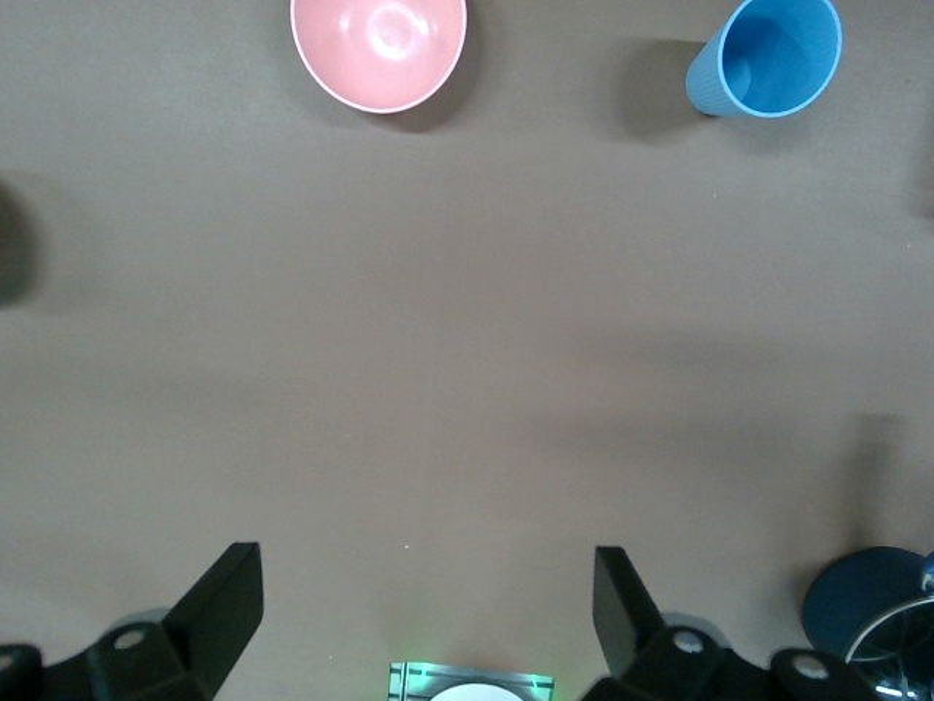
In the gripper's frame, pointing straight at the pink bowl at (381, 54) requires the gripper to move up.
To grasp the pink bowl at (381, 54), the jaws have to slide left.
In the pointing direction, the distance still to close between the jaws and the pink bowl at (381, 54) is 0.34m.
